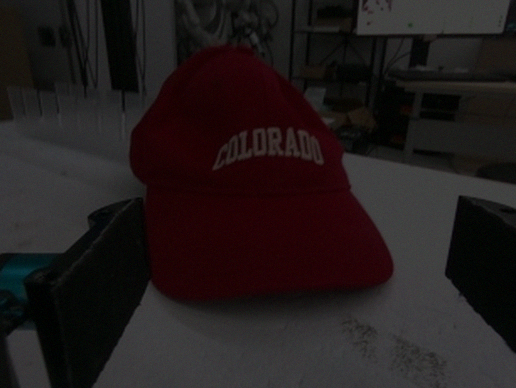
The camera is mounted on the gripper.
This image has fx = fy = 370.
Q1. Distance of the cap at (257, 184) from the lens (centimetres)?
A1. 23.4 cm

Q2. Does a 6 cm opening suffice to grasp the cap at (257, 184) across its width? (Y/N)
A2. N

